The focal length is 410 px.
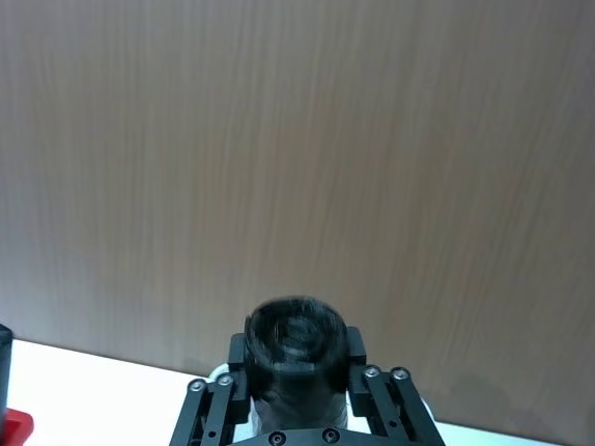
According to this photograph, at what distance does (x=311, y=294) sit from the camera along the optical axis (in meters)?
0.456

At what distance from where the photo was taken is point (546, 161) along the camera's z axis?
382mm

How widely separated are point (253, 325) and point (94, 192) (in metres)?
0.366

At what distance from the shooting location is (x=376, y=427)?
0.422 ft

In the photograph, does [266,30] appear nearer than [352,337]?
No

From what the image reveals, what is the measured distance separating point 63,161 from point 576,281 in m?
0.551

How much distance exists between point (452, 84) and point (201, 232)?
289 millimetres

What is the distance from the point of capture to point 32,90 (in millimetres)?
407

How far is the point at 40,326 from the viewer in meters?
0.513

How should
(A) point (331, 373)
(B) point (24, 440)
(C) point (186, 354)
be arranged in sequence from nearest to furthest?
(A) point (331, 373) → (B) point (24, 440) → (C) point (186, 354)

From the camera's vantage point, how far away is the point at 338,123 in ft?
1.277

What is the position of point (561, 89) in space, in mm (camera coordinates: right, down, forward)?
(231, -117, 359)

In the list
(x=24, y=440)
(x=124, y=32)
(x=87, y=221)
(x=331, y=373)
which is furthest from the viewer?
(x=87, y=221)

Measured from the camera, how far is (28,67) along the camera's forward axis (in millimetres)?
400

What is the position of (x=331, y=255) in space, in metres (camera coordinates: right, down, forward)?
(0.036, 0.035, 0.437)

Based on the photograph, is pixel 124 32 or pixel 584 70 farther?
pixel 124 32

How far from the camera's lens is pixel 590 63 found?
0.350m

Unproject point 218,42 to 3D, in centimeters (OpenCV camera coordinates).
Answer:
(-7.4, -16.8, 37.4)

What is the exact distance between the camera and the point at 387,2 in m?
0.349

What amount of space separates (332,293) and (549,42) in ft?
1.014

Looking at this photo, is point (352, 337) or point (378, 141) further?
point (378, 141)

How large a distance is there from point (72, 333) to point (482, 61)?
553mm

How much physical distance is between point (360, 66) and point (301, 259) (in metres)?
0.203
